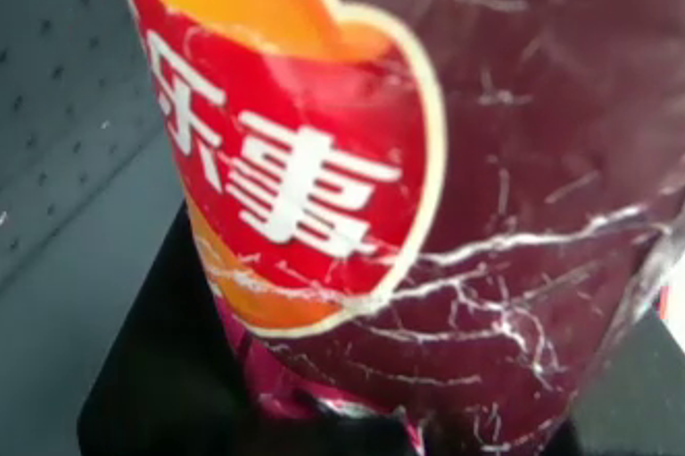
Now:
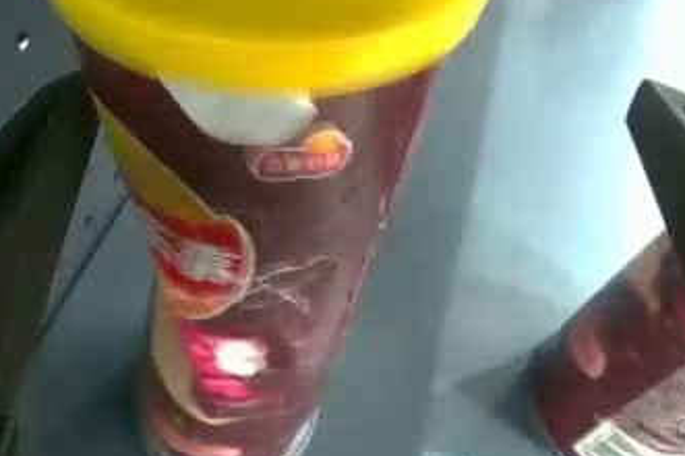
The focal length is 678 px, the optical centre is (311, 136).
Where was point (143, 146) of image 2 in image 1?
moved
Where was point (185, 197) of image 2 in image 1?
moved
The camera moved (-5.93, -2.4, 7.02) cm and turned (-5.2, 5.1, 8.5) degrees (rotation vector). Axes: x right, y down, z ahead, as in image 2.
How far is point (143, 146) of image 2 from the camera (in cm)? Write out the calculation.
Same point in image 1: it moved, so can't triangulate
Depth: about 10.0 cm
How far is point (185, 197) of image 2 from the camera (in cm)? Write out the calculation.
Same point in image 1: it moved, so can't triangulate
Depth: about 10.5 cm
